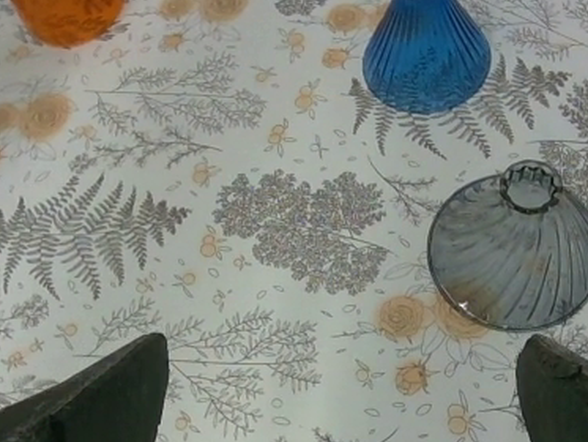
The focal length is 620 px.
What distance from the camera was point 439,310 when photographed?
37.6 cm

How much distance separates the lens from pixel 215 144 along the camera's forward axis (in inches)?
18.60

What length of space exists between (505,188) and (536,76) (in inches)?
6.43

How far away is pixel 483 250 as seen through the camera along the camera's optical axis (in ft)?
1.166

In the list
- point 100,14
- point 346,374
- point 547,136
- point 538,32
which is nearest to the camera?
point 346,374

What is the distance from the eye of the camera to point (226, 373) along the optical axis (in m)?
0.391

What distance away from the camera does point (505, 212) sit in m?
0.319

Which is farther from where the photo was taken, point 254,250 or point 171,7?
point 171,7

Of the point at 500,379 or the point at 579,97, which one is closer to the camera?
the point at 500,379

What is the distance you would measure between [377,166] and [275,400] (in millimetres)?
174

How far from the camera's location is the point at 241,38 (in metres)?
0.512

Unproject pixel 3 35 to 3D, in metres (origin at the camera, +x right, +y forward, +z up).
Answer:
(-0.251, 0.575, 0.160)

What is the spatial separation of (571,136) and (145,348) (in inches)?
14.17

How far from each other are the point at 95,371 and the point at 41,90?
1.538 ft

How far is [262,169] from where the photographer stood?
0.453 metres

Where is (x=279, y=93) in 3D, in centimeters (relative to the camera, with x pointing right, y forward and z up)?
(-1.0, 48.0, 9.5)

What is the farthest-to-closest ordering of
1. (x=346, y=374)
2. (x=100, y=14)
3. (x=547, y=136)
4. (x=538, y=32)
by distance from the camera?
(x=100, y=14)
(x=538, y=32)
(x=547, y=136)
(x=346, y=374)

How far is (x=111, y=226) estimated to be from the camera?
46.1 centimetres

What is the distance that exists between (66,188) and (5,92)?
0.122m

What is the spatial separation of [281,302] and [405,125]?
0.154 m

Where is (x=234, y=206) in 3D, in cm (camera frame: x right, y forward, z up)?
(-4.1, 44.5, 1.0)

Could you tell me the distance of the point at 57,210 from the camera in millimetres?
478

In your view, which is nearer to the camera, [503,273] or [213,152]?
[503,273]
